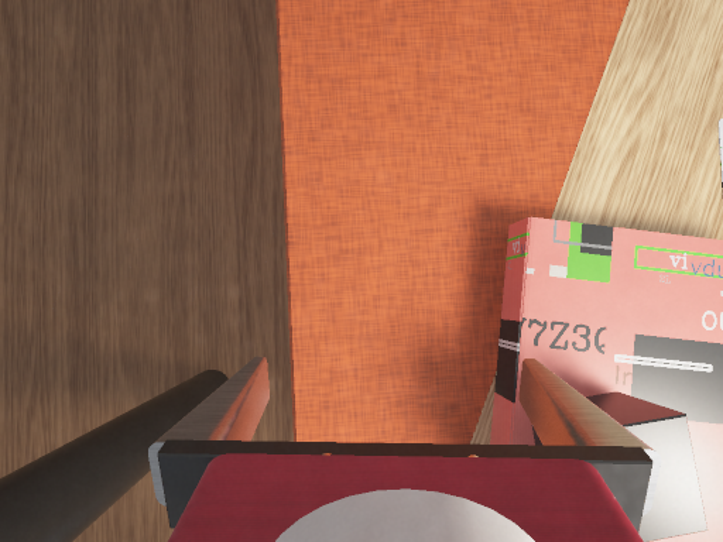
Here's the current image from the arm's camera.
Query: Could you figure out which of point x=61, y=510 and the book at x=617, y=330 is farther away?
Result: Point x=61, y=510.
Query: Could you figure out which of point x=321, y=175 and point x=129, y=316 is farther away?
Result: Point x=129, y=316.
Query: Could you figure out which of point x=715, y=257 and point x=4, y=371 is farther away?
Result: Point x=4, y=371.
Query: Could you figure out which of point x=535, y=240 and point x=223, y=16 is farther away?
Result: Point x=223, y=16.
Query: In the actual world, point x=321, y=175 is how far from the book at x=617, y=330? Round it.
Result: ~19 centimeters.
